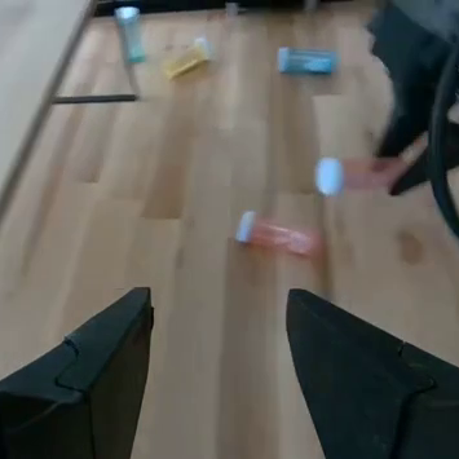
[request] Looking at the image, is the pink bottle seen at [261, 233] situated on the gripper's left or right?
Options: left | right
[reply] right
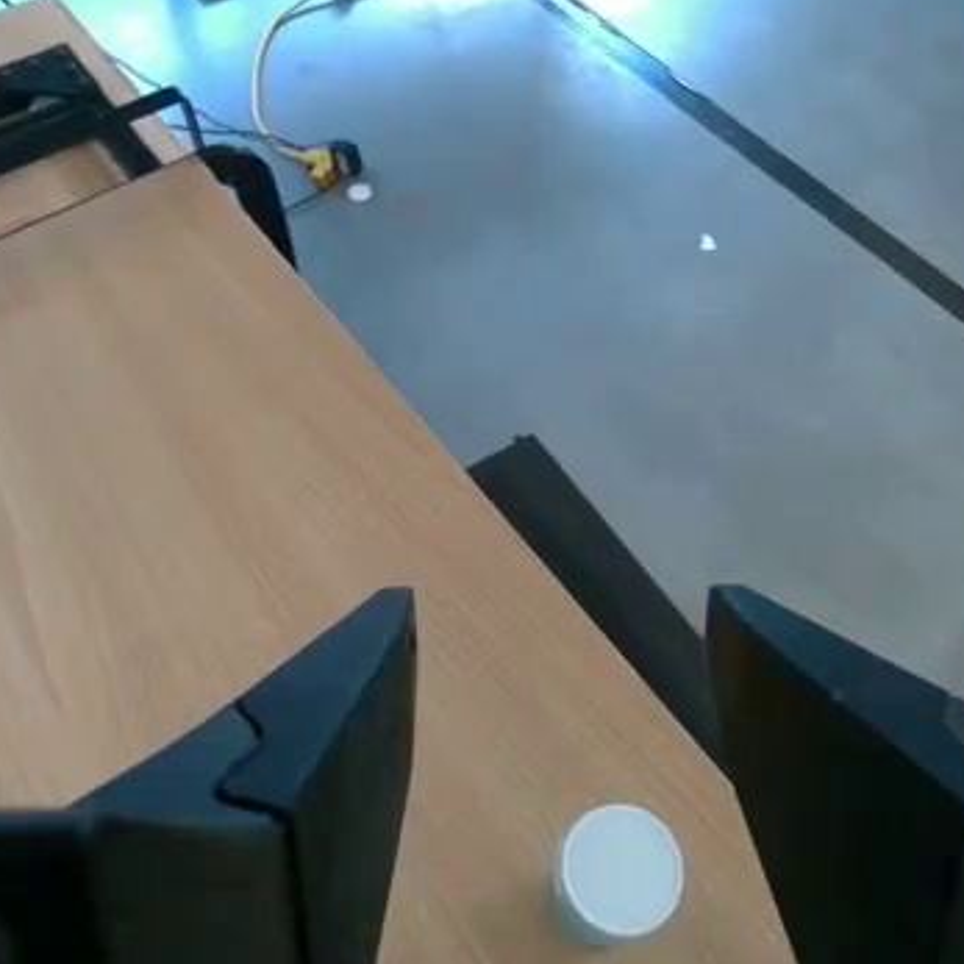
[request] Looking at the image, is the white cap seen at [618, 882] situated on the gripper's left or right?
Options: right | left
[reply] right
